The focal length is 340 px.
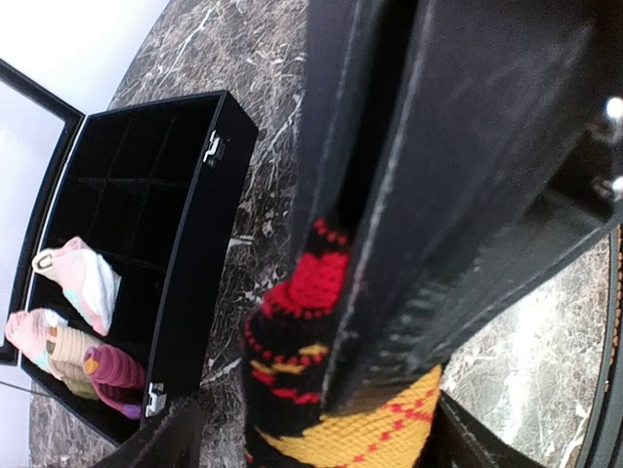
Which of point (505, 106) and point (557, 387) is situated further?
point (557, 387)

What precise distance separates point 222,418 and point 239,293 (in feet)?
0.414

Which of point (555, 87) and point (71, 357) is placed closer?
point (555, 87)

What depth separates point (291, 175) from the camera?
1.094 ft

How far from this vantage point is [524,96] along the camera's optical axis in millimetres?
24

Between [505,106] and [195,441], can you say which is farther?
[195,441]

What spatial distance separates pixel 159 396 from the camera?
0.232m

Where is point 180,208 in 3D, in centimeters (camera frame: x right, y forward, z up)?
(-14.0, 33.8, 2.7)

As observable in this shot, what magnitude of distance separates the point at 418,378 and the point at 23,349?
404 millimetres

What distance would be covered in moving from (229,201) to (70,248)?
176 mm

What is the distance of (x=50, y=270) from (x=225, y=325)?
217 millimetres

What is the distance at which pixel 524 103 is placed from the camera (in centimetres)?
2.4

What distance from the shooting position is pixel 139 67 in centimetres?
49.4

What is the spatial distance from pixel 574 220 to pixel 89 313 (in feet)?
1.157

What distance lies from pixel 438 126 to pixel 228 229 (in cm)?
31.2

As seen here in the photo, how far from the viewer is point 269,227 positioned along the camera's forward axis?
1.064 feet

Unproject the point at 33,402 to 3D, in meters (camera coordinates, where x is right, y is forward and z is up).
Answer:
(-0.453, 0.367, -0.276)

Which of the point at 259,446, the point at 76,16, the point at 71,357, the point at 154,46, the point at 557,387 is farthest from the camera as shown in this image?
the point at 154,46

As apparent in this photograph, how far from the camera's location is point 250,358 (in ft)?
0.168

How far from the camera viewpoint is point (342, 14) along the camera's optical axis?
1.65 inches

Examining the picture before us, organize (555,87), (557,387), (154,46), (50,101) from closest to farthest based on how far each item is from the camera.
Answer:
(555,87) < (557,387) < (50,101) < (154,46)

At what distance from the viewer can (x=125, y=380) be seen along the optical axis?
24.5 cm

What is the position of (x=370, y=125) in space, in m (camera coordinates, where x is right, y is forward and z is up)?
(0.008, 0.044, 0.015)
